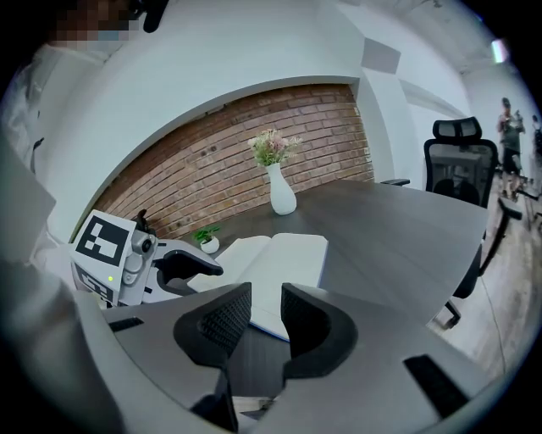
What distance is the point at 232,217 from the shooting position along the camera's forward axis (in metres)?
0.780

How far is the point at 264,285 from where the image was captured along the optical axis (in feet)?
0.665

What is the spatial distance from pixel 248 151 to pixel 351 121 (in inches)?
29.48

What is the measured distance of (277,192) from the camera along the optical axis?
48.9cm

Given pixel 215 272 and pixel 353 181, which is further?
pixel 353 181

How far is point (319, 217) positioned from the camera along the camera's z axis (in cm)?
38.5

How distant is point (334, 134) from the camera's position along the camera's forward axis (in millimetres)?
696

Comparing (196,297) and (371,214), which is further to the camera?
(371,214)

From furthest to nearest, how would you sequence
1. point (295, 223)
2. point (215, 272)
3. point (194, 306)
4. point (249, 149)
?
point (249, 149), point (295, 223), point (215, 272), point (194, 306)

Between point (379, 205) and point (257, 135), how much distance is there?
714 mm

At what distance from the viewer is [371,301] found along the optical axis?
120 millimetres

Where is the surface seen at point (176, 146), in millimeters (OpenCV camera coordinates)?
(-586, -476, 642)

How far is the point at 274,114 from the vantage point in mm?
640

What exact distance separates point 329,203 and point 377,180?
0.697 meters

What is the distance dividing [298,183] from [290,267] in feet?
2.178

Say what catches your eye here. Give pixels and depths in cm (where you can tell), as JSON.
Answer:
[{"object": "brick wall", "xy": [229, 159], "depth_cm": 70.7}, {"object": "book", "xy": [284, 263], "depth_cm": 23.8}, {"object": "office chair", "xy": [457, 165]}]

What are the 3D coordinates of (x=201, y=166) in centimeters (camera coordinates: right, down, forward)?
(-41.1, -33.6, 70.3)

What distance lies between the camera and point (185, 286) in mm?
271
